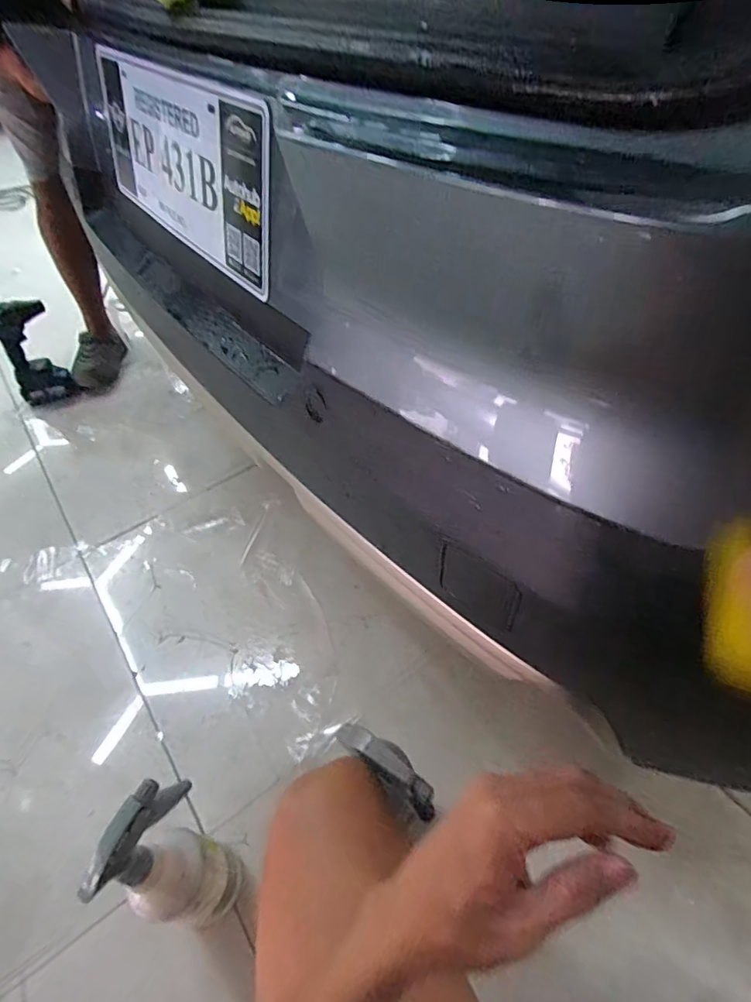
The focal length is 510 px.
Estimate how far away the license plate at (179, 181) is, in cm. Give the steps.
Endpoints: (99, 45), (266, 300)
Actual size ~ 30.5 cm
Apparent size = sqrt((266 - 99)**2 + (300 - 45)**2) = 305 px
Depth = focal length * actual size / apparent size = 510 * 30.5 / 305 = 51.0 cm
